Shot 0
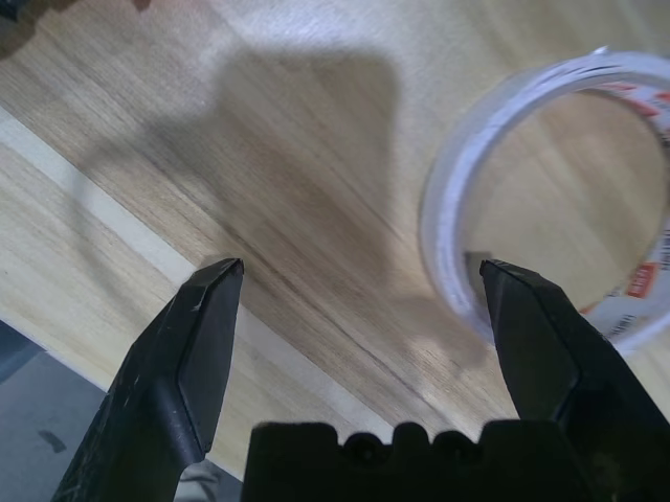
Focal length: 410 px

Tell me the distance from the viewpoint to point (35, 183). 11.1 cm
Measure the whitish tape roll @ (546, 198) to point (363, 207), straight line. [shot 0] 5.5 cm
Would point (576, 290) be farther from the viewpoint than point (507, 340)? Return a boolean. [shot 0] true
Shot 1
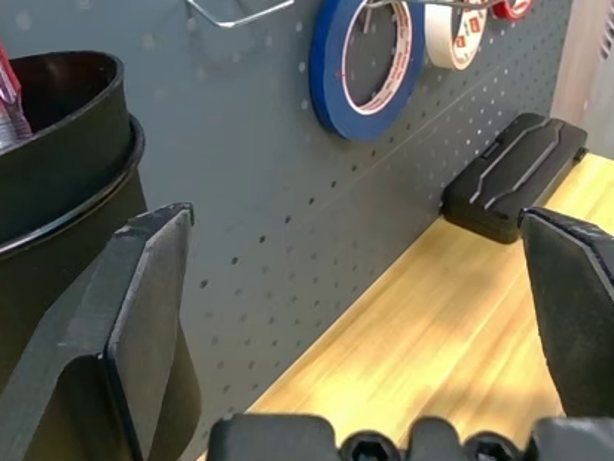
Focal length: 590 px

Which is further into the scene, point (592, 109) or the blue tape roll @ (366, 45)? point (592, 109)
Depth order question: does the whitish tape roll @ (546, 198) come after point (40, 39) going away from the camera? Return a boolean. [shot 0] true
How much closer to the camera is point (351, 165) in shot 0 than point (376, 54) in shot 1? 27.4 cm
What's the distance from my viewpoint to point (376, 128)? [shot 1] 39.9 cm
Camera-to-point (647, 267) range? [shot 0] 13.2 cm
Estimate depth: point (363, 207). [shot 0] 11.9 cm
